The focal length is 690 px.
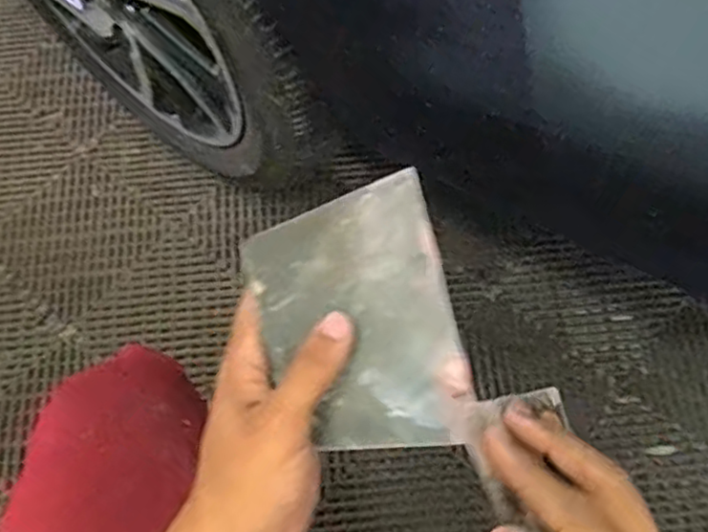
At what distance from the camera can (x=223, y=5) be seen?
0.57 m

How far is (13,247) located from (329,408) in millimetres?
785

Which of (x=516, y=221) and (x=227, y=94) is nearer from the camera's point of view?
(x=227, y=94)

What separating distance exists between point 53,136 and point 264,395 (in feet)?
2.80

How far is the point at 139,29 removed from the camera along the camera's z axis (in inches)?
30.38

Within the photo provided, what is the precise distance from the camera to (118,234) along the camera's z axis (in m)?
0.98

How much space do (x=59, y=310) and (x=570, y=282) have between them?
69.6 cm

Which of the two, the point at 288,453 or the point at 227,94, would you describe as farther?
the point at 227,94

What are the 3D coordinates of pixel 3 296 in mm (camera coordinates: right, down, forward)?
(-482, 41, 949)

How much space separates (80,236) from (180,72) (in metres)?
0.31

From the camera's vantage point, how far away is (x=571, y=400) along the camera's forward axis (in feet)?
2.85

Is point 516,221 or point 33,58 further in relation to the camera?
point 33,58

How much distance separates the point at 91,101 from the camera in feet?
3.53

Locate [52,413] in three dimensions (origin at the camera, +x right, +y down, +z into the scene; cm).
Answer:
(-24.8, 12.1, 56.8)

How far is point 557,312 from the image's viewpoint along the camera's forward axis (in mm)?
918

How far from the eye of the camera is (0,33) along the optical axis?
112.8cm

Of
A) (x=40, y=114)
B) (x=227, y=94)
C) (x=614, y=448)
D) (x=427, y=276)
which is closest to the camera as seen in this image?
(x=427, y=276)

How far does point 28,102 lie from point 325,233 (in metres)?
0.89

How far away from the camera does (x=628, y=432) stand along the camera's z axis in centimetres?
85.4

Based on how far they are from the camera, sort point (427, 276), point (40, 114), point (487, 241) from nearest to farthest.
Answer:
point (427, 276) < point (487, 241) < point (40, 114)

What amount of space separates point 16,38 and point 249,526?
105.4cm

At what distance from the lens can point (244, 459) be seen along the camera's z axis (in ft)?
1.07

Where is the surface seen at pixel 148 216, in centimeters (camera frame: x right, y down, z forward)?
(-29.4, -7.0, 98.7)
